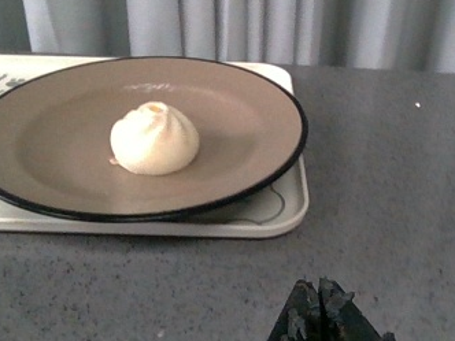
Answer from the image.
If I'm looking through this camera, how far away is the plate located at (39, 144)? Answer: Approximately 38.0 cm.
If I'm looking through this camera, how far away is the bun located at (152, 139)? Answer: Approximately 35.3 cm.
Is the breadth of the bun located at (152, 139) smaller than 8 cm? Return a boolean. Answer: True
